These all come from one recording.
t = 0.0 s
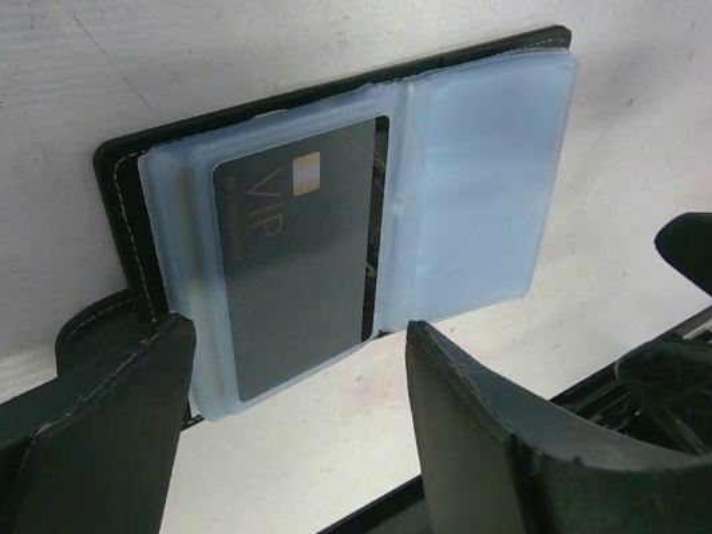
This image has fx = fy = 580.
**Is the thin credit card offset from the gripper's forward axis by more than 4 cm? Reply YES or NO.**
NO

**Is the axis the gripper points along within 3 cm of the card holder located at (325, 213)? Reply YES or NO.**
YES

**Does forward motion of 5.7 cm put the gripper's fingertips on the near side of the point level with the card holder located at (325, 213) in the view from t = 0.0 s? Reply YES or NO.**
NO

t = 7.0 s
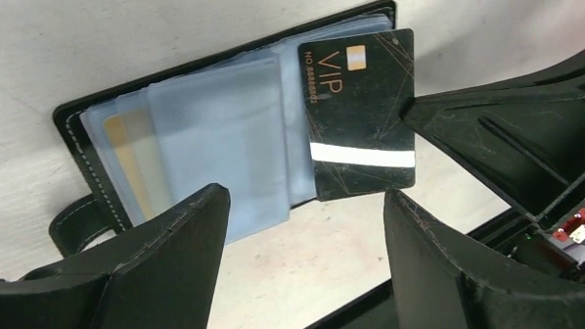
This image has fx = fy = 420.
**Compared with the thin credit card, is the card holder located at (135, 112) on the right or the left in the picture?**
left

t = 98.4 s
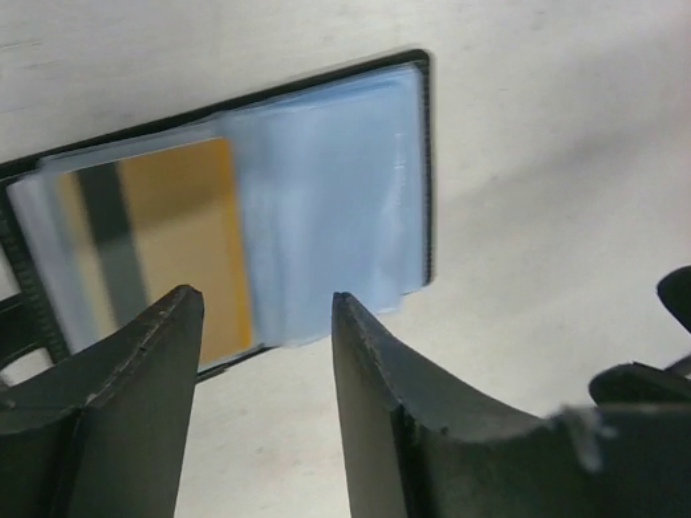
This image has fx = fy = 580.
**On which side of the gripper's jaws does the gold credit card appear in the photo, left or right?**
left

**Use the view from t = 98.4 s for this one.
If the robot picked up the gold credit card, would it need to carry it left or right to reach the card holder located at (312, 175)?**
right

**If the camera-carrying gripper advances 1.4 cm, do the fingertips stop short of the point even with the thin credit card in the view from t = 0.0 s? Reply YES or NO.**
YES

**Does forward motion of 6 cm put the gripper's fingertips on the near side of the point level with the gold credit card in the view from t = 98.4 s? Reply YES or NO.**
NO

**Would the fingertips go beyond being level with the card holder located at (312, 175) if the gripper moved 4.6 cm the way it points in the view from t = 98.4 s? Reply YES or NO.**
NO

